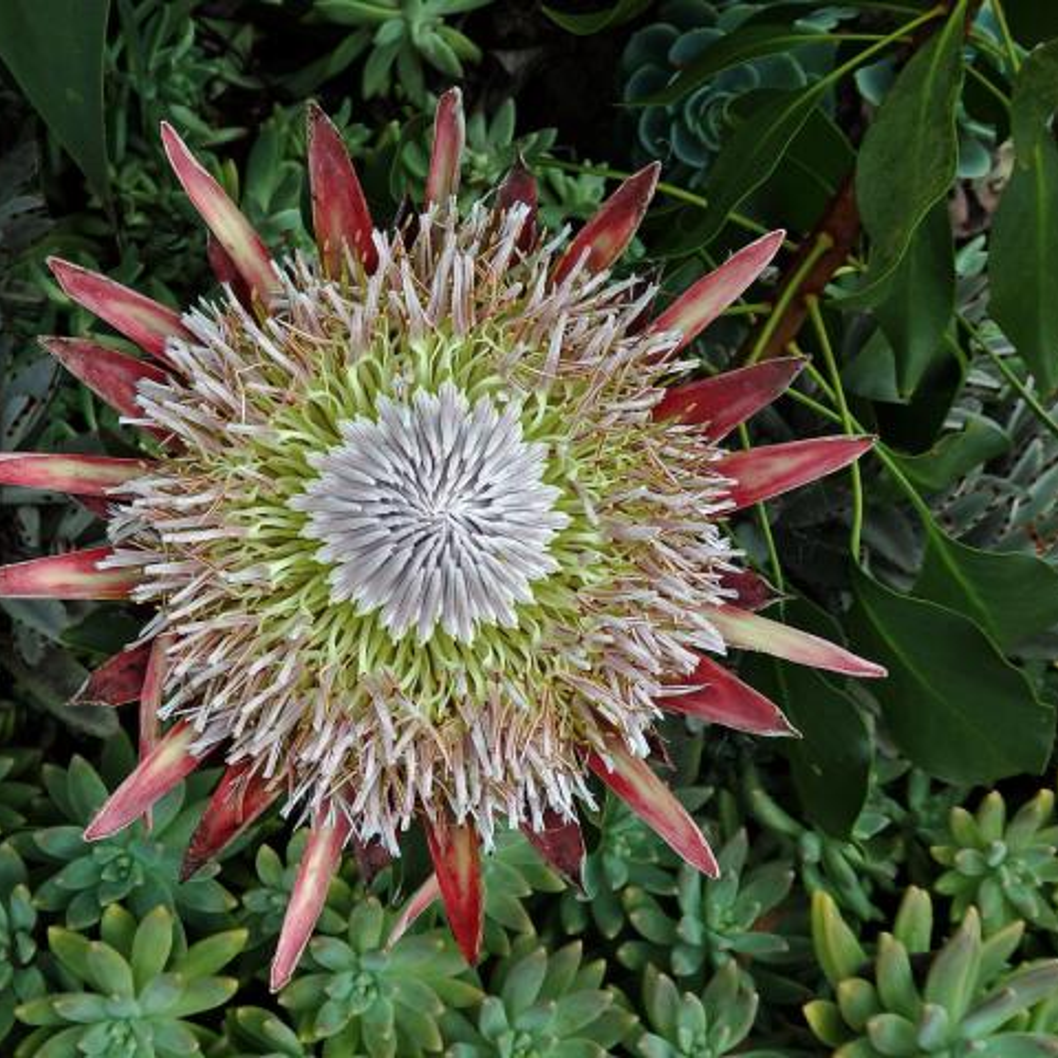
Before I pick it up, is the white flower center wider than 100 millimeters?
[1] Yes [2] No
[2]
Which one is deeper in the image, the white flower center or the plant stem at (845,419)?
[1] the white flower center [2] the plant stem
[2]
